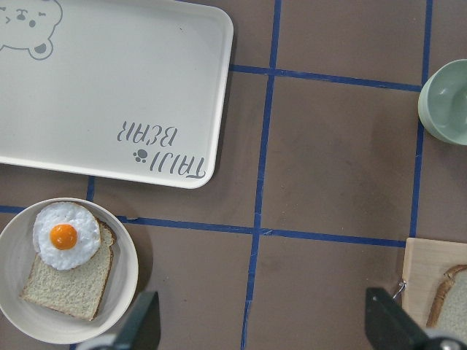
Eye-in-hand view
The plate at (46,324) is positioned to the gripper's left.
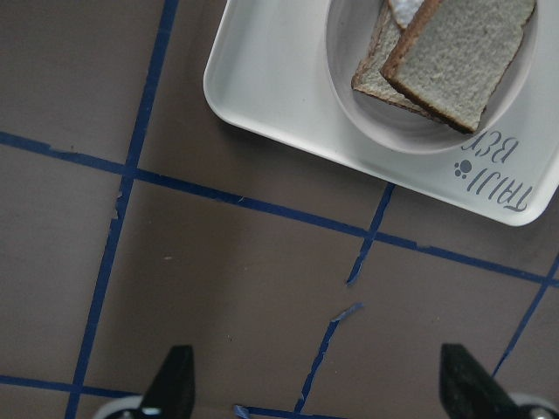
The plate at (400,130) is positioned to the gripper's right.
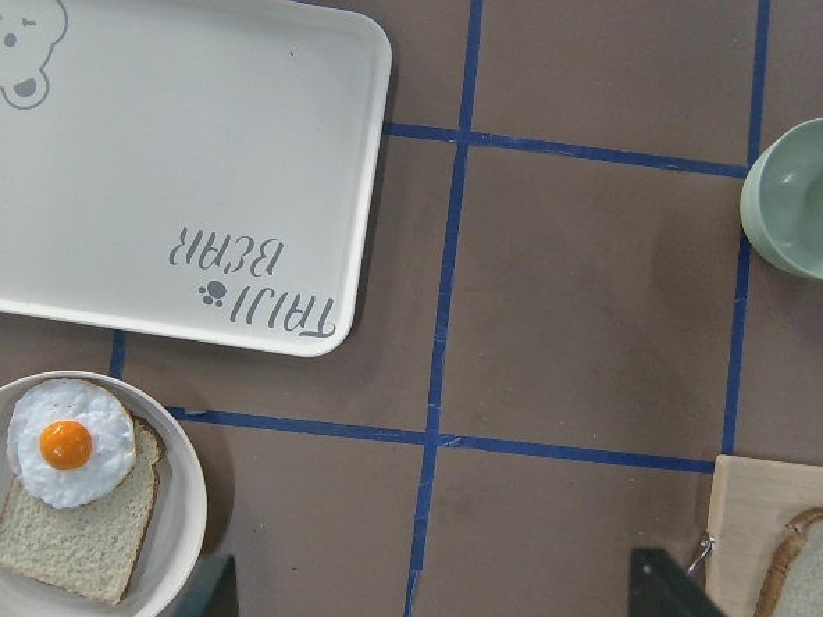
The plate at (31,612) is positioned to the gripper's left.
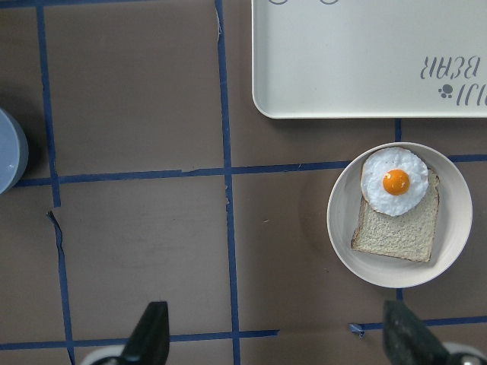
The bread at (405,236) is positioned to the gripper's right.
